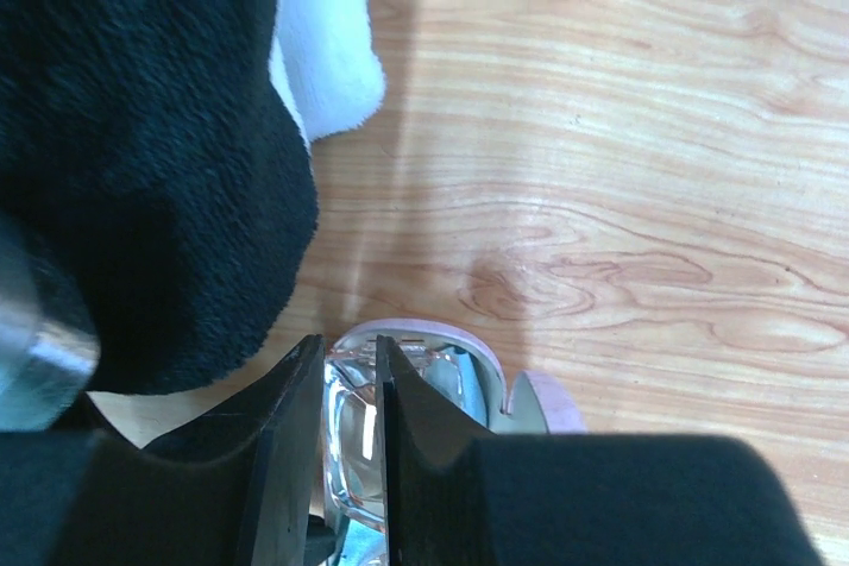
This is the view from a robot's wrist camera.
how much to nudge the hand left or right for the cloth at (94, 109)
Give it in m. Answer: left by 0.033 meters
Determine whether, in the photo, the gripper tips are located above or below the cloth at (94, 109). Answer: below
